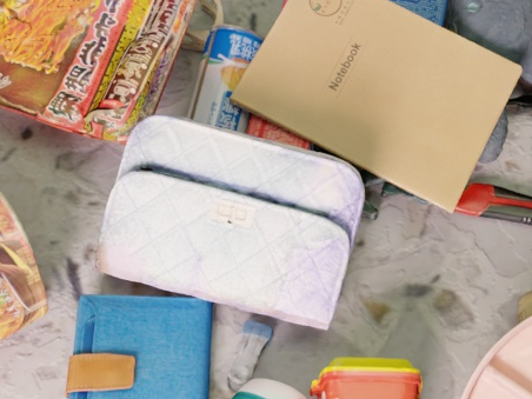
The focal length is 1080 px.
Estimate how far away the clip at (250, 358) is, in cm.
84.6
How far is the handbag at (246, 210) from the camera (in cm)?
83.9
